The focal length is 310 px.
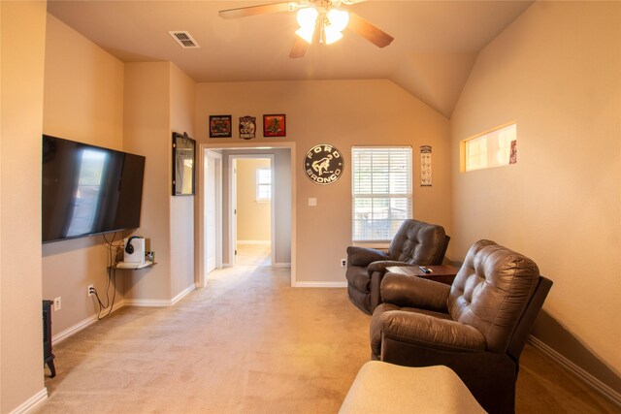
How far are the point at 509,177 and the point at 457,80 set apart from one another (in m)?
1.48

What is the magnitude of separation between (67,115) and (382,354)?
10.8 feet

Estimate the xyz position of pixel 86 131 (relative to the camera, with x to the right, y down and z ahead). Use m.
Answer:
(-2.22, -0.75, 3.07)

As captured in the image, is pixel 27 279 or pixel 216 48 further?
pixel 216 48

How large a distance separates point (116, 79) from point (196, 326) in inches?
113

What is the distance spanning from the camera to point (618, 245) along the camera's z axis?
187 cm

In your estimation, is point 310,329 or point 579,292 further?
point 310,329

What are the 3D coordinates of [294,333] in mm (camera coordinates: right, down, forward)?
(-149, 1177, 2891)

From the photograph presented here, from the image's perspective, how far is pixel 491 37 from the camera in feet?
10.1

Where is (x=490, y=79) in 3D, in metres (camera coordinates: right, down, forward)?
(1.85, -1.31, 3.19)

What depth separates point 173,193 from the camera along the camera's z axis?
366cm

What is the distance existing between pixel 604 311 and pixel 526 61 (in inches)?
79.6

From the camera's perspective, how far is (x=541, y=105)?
248 cm

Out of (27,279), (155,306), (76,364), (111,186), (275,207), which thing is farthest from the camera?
(275,207)

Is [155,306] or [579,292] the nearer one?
[579,292]

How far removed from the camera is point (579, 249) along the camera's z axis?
214 cm

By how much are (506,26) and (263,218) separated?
624cm

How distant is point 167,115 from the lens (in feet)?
11.8

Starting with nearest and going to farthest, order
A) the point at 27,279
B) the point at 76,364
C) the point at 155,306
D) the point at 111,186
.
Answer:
the point at 27,279 → the point at 76,364 → the point at 111,186 → the point at 155,306

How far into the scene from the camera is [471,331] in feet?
5.36

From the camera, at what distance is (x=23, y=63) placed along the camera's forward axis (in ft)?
5.90

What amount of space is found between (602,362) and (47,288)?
4.18 meters

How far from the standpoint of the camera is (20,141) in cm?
180
